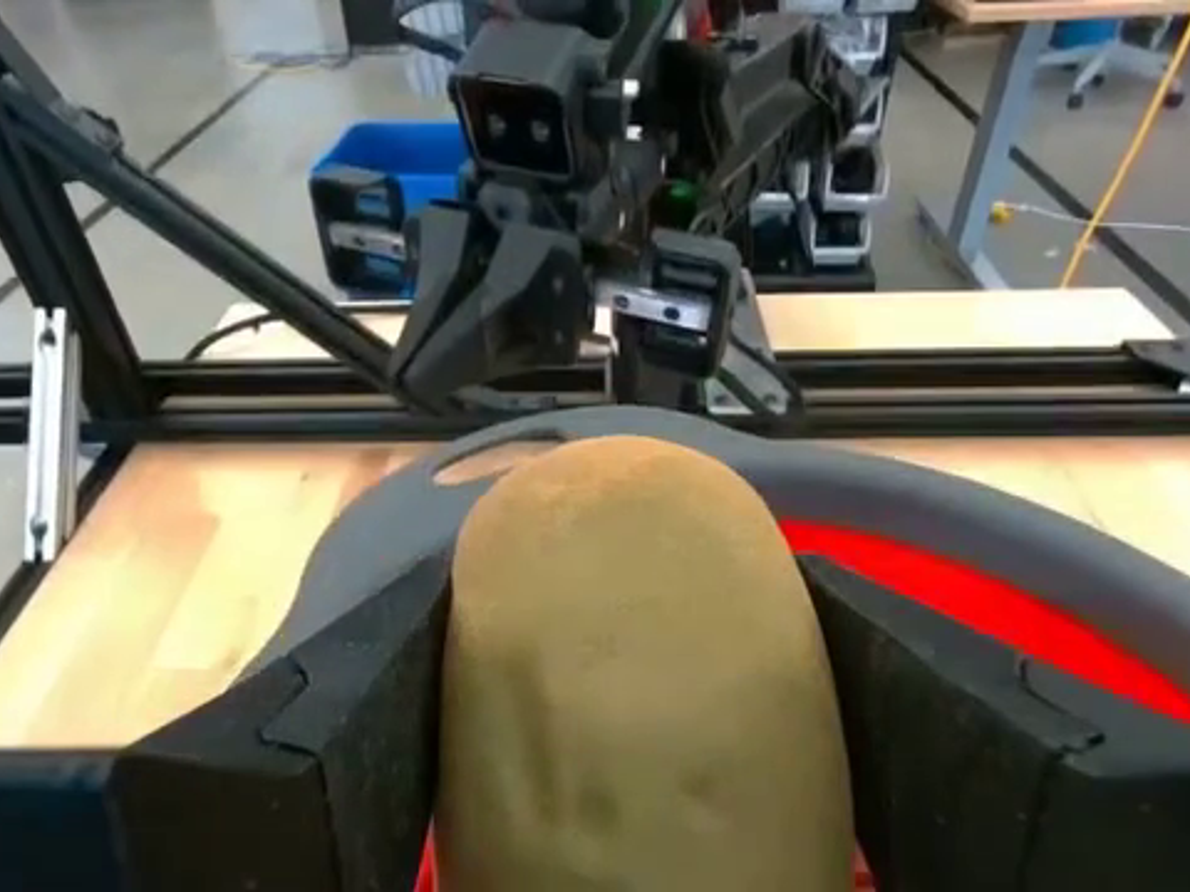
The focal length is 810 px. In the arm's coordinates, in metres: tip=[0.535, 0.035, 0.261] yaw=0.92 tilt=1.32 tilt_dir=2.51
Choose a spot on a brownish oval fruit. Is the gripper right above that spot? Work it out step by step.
Brownish oval fruit: at (630, 650)
Where the gripper would land: (620, 589)
Error right in the image ≈ -0.001 m
Error up in the image ≈ -0.022 m
Image right, in the arm's axes = (cos(yaw), sin(yaw)) = (cos(0.92), sin(0.92)) = (0.606, 0.796)
Image up, in the arm's axes = (-sin(yaw), cos(yaw)) = (-0.796, 0.606)
Move = error right * image right + error up * image up = -0.001 * (0.606, 0.796) + (-0.022) * (-0.796, 0.606) = (0.017, -0.014) m
Goal = tip + move = (0.535, 0.035) + (0.017, -0.014) = (0.552, 0.021) m
Distance to move = sqrt(0.017^2 + (-0.014)^2) = 0.022 m
Lined up (within 0.02 m)? 0.022 >= 0.02, so no
